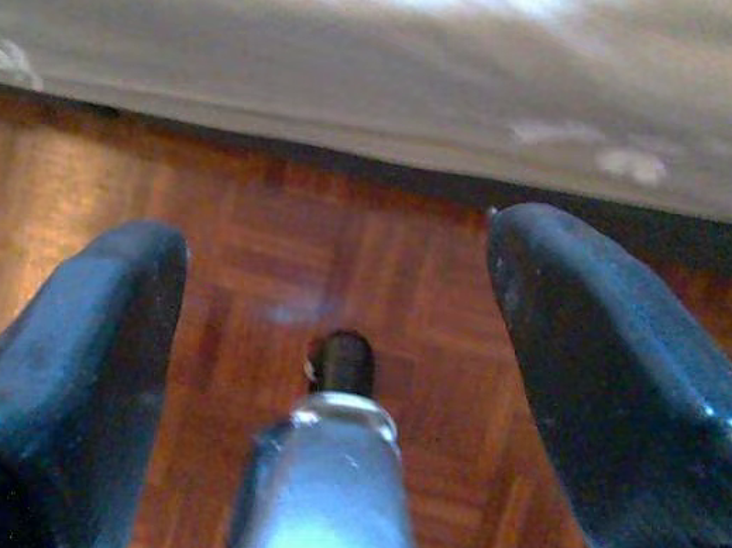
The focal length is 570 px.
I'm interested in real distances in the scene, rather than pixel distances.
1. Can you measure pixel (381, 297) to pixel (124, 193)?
About 0.334 meters
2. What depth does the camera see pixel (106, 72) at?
About 0.413 meters
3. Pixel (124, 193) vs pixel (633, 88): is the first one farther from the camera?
Yes
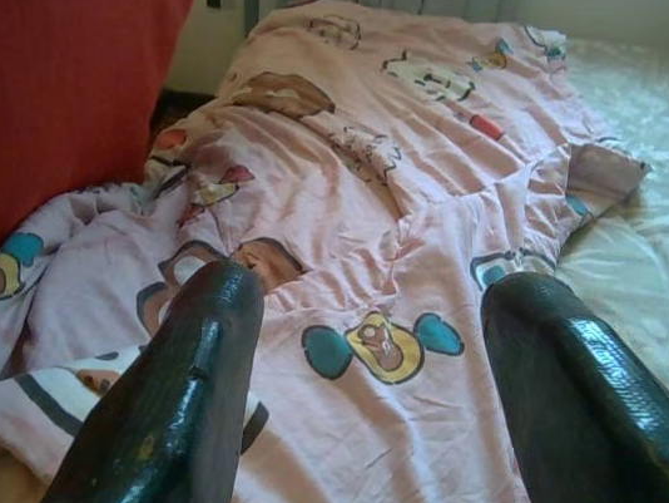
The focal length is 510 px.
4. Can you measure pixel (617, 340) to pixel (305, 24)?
About 1.130 meters
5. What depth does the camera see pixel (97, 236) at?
About 0.501 meters
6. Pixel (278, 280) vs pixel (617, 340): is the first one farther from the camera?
Yes
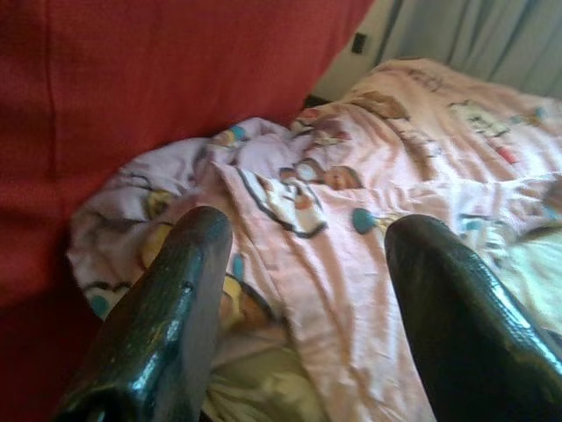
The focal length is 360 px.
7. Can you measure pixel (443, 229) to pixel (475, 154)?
About 0.907 meters
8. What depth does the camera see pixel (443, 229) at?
About 0.086 meters
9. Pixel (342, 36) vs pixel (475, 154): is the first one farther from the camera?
No
